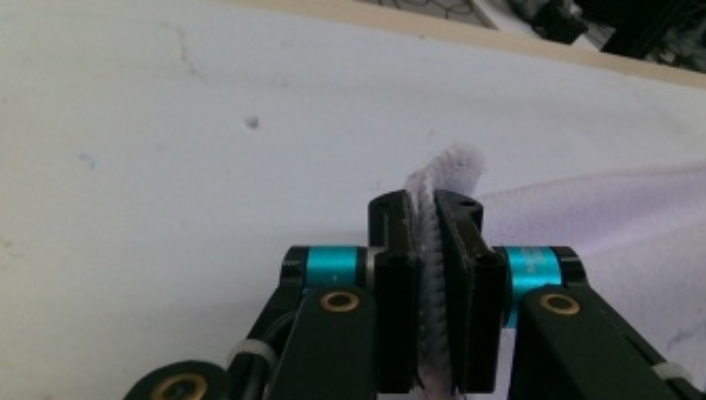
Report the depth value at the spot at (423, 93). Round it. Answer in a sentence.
The spot at (423, 93) sits about 24 centimeters away.
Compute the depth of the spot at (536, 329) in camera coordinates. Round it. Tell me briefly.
6 centimeters, roughly.
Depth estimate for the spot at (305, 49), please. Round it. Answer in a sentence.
It's about 23 centimeters away.
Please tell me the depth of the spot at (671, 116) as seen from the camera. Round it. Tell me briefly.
Somewhere near 34 centimeters.
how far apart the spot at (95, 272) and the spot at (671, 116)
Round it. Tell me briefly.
Around 39 centimeters.
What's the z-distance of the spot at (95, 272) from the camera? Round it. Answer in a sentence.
The depth is 12 centimeters.
